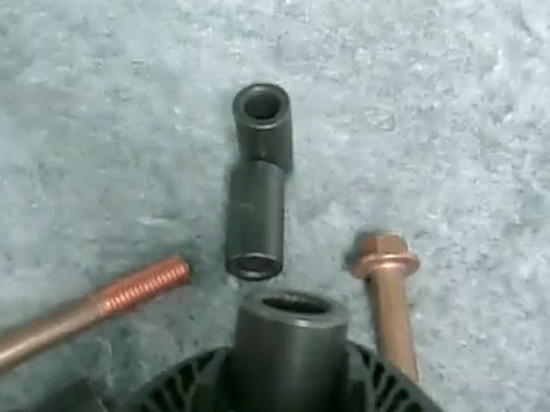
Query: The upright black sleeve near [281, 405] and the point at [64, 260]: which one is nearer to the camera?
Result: upright black sleeve near [281, 405]
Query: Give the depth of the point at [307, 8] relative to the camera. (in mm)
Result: 276
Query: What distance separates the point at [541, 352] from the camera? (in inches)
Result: 7.9
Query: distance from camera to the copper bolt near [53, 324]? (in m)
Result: 0.200
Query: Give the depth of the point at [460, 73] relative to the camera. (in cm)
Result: 25.8
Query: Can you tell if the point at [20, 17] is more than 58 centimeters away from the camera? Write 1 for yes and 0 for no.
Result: 0
